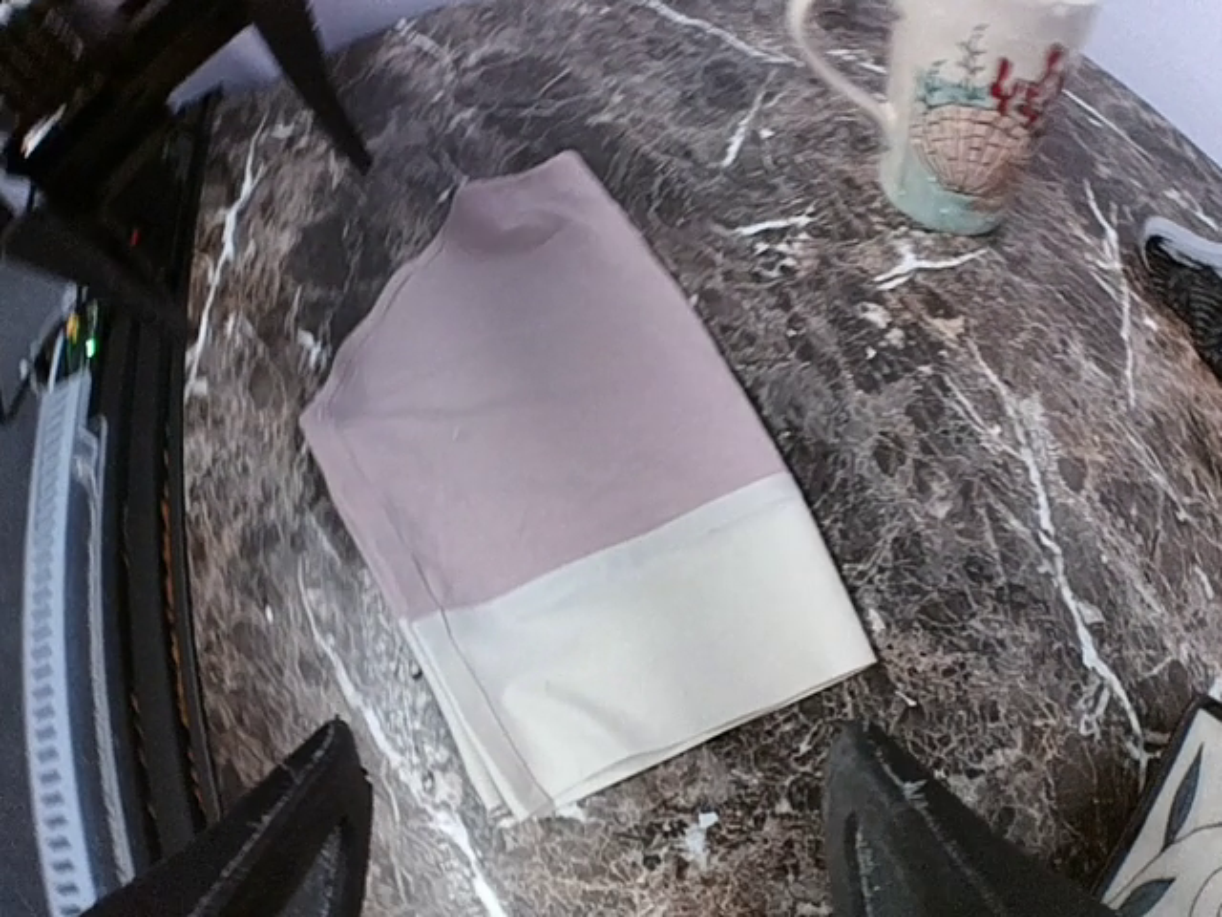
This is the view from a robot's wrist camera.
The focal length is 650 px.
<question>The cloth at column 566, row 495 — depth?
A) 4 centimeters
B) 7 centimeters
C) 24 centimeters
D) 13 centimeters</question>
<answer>C) 24 centimeters</answer>
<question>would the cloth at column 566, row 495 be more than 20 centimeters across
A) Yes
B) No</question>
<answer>B) No</answer>
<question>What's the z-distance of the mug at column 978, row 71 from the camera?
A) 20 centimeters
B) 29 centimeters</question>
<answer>A) 20 centimeters</answer>
